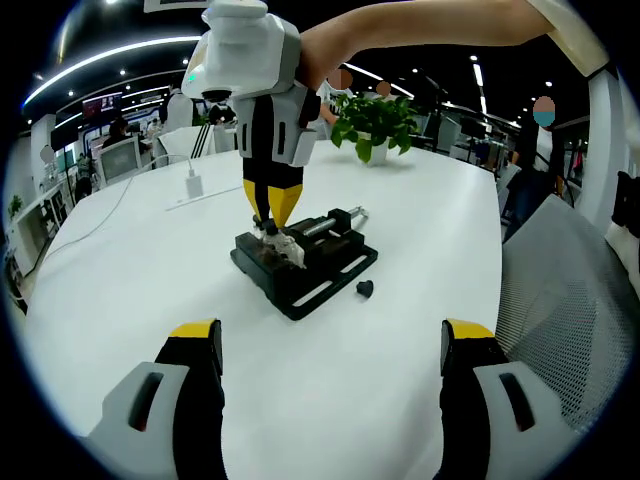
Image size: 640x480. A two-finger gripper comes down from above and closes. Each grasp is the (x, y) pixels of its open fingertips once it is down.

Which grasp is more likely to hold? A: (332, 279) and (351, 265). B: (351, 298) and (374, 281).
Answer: B

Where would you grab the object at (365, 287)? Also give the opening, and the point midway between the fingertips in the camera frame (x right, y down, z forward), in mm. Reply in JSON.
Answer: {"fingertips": [[349, 301], [379, 281]], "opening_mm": 47, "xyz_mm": [41, 62, 217]}

